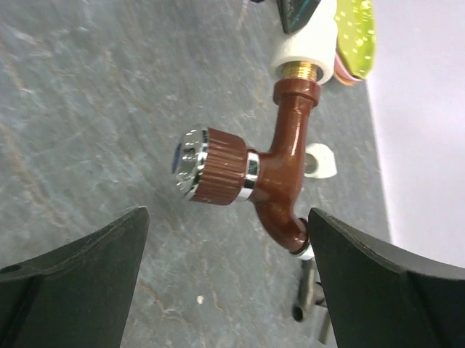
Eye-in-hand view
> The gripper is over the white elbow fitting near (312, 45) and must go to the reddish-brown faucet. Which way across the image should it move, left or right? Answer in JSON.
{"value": "left"}
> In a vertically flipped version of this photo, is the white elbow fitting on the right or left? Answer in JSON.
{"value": "right"}
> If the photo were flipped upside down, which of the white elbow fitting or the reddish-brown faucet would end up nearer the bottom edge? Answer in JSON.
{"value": "the white elbow fitting"}
